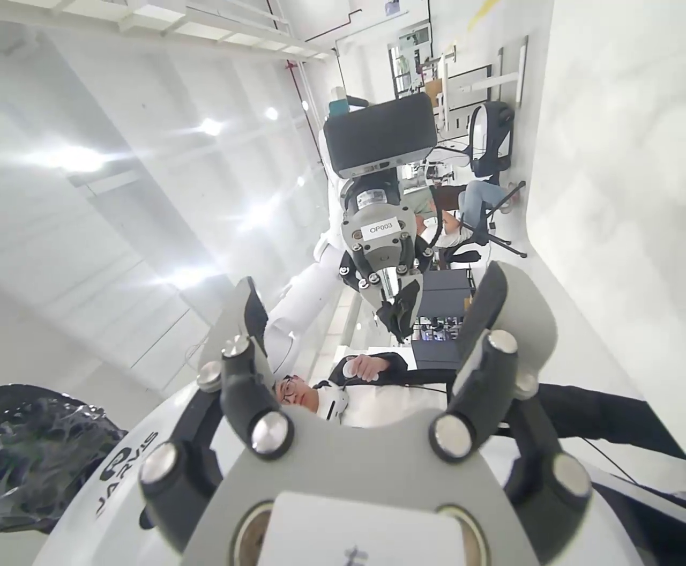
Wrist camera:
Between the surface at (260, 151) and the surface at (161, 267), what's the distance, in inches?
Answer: Somewhere around 112.9 inches.
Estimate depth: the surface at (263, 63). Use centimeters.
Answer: Close to 493.0 centimeters.
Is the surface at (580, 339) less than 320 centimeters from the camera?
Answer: yes
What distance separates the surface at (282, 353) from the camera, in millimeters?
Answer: About 527 millimeters.
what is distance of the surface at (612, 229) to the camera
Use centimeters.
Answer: Roughly 23.6 centimeters from the viewpoint.
